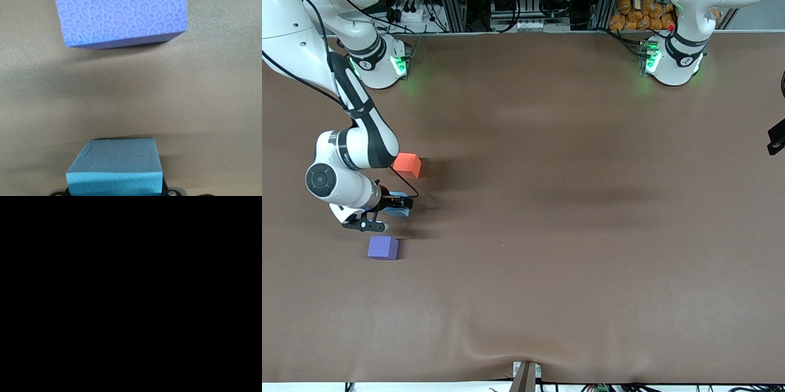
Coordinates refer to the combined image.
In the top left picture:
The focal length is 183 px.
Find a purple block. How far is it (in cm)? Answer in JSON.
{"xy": [122, 21], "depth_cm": 8.4}
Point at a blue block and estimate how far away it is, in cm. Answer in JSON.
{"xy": [115, 181], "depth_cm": 11.3}
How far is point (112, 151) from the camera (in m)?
0.146
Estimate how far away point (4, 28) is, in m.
0.146
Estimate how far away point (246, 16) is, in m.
0.133
